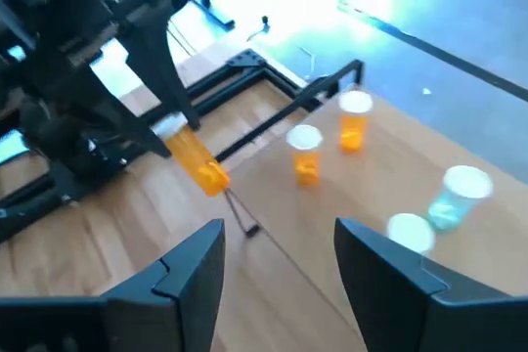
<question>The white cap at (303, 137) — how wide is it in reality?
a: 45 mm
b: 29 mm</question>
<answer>b</answer>
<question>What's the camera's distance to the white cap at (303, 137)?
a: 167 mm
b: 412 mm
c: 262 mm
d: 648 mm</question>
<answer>c</answer>
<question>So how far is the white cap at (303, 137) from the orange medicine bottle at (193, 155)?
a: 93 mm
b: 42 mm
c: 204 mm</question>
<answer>a</answer>
